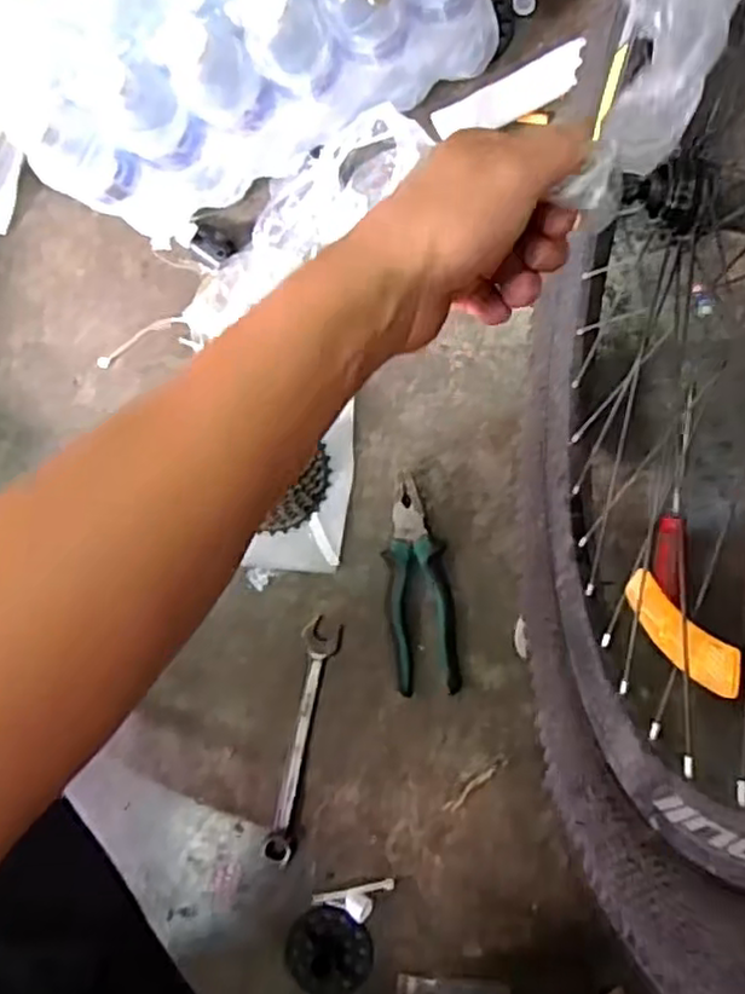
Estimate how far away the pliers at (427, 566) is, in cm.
69.0
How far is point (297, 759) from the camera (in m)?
0.700
